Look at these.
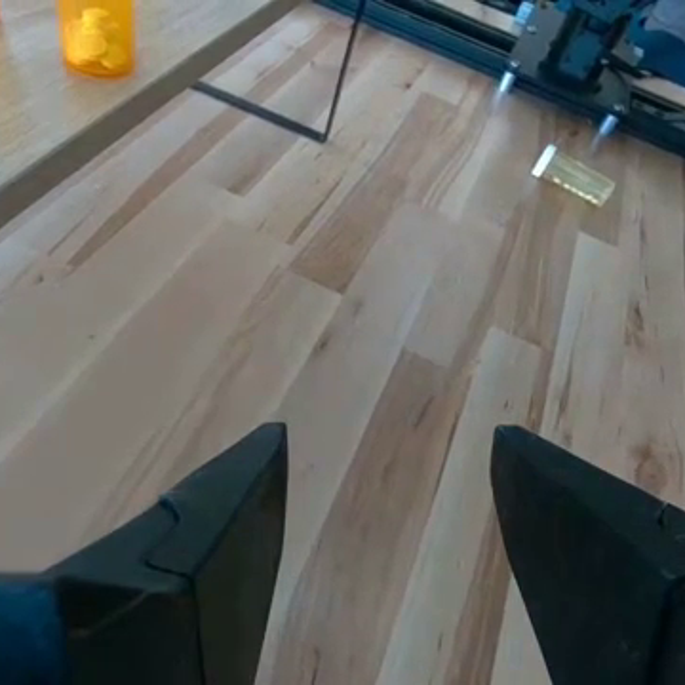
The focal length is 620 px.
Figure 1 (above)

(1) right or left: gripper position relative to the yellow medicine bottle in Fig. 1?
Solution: Right.
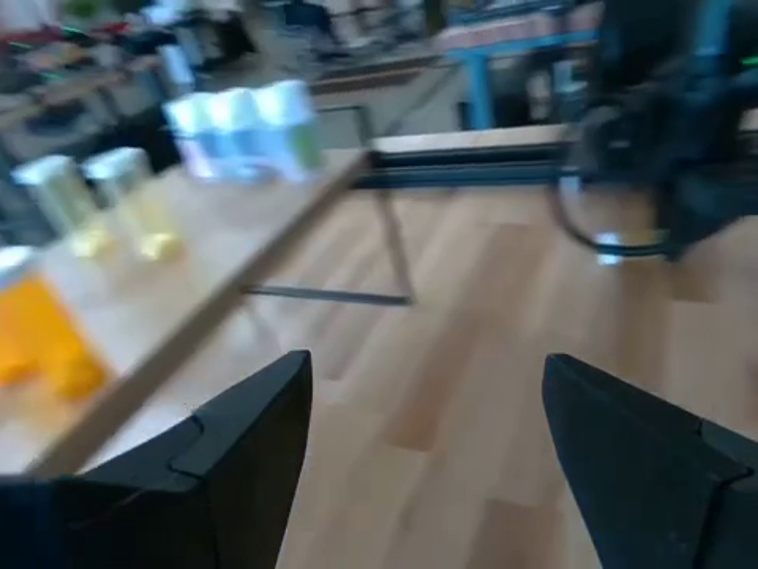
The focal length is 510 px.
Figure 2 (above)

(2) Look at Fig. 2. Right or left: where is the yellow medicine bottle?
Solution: Left.
